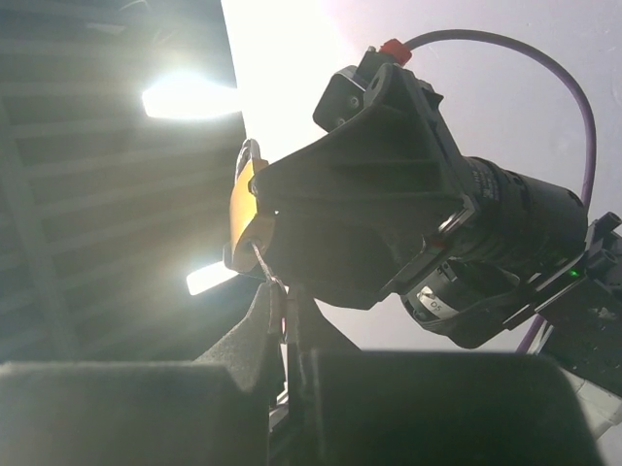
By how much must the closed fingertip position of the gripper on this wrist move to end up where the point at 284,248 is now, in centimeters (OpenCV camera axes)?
(0.2, -1.2, 4.1)

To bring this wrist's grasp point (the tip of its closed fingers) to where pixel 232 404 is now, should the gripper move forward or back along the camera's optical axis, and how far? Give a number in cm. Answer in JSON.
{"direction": "back", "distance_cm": 10.9}

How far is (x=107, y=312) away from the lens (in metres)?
2.070

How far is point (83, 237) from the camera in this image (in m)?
1.957

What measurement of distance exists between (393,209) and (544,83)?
47.3 centimetres

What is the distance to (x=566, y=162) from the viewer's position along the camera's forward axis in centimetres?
53.7

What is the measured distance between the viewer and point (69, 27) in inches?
75.48

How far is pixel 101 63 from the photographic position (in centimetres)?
204.4

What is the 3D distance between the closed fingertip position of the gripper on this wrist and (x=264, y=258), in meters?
0.035

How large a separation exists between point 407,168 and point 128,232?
7.305ft

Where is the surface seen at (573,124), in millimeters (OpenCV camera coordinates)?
(317, -131, 521)

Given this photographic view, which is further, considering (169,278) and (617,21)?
(169,278)

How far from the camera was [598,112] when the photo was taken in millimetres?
504

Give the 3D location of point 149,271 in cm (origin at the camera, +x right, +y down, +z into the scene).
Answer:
(-89.4, 21.2, 228.0)

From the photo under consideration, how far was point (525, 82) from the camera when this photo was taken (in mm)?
538

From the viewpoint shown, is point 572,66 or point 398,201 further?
point 572,66

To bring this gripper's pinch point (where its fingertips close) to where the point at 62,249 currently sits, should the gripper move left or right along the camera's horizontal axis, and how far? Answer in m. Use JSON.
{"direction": "left", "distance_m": 1.128}

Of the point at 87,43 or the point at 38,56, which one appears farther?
the point at 87,43

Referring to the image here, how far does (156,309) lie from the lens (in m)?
2.327

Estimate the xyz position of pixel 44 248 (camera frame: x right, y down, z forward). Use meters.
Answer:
(-1.188, 0.067, 1.810)

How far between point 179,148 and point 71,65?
2.270 feet

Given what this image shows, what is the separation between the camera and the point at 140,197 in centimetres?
222.7

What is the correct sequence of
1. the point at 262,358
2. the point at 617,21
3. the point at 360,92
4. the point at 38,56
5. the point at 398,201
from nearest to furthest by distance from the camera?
1. the point at 262,358
2. the point at 398,201
3. the point at 360,92
4. the point at 617,21
5. the point at 38,56

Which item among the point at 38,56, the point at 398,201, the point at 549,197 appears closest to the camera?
the point at 398,201

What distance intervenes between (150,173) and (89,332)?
886mm

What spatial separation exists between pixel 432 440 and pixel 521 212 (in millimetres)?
223

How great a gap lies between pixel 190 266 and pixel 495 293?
95.51 inches
